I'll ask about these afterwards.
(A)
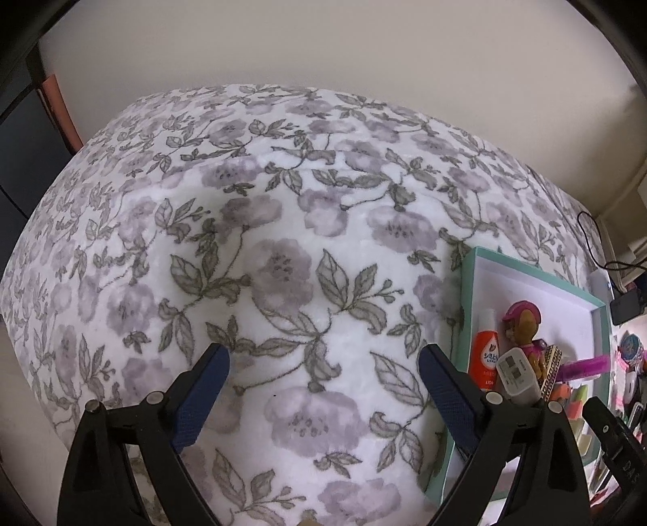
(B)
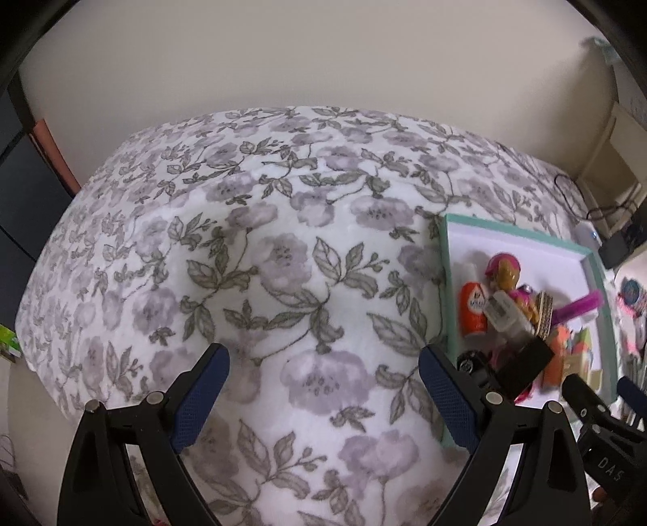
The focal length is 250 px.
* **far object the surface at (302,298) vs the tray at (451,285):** the surface at (302,298)
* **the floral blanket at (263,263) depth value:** 0.258 metres
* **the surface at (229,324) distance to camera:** 0.227 metres
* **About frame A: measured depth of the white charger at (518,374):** 0.136 metres
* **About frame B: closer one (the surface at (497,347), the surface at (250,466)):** the surface at (250,466)
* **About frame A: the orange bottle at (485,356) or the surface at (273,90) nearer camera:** the orange bottle at (485,356)
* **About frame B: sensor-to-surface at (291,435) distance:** 0.177 metres
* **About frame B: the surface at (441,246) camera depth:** 0.247 metres
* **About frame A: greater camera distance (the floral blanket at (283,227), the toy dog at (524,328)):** the floral blanket
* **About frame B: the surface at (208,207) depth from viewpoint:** 0.306 metres
